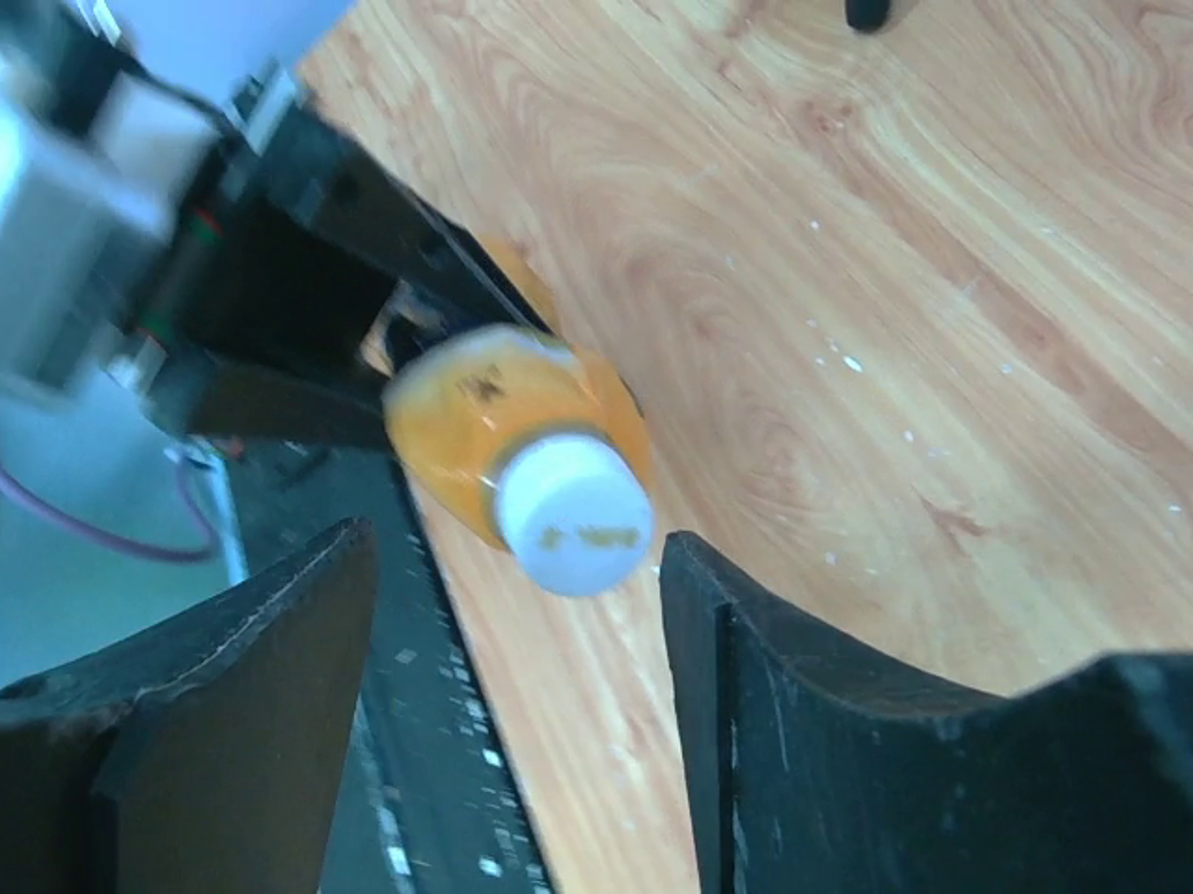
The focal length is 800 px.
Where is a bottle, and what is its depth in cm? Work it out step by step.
Pixel: (513, 419)
Edges: (466, 524), (612, 370)
Span in the image = √((612 - 466)² + (524 - 370)²) = 212 px
Physical span ≈ 5.1 cm
Depth = focal length · physical span / span in the image = 800 · 5.1 / 212 = 19.2 cm
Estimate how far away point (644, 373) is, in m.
0.37
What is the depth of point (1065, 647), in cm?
25.2
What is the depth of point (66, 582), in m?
0.59
